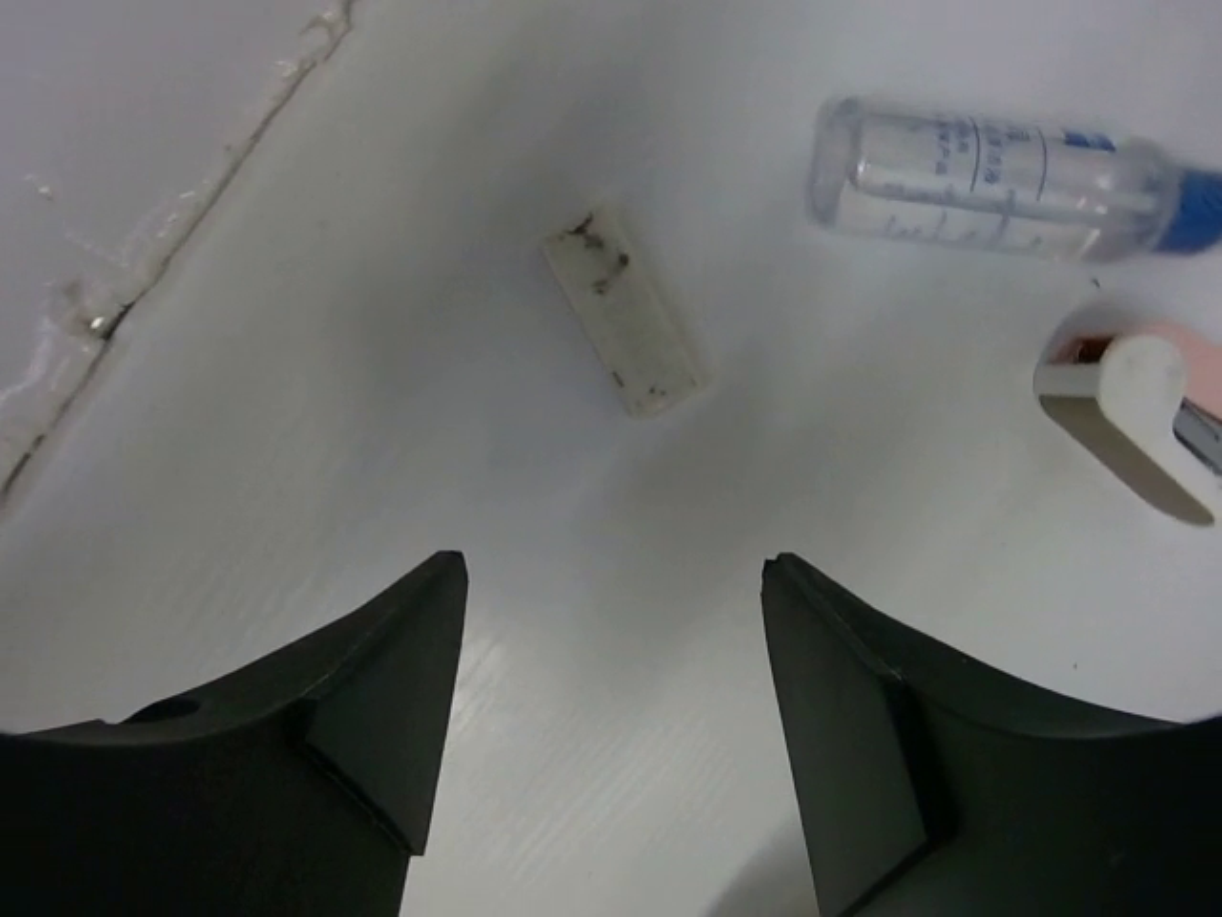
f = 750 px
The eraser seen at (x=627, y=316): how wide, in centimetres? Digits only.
2.3
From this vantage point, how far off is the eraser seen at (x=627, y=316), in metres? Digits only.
0.198
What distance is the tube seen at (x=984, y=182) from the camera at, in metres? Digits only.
0.182
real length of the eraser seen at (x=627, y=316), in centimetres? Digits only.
5.3
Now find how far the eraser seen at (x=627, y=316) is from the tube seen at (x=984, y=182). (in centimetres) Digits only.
9.4
